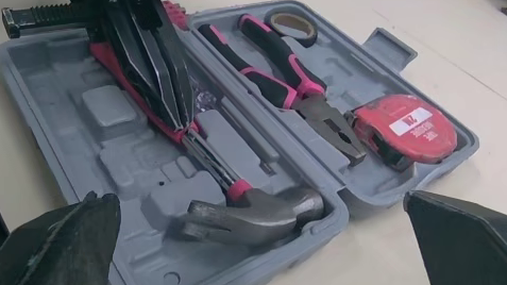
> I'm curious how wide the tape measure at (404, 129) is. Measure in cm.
5.8
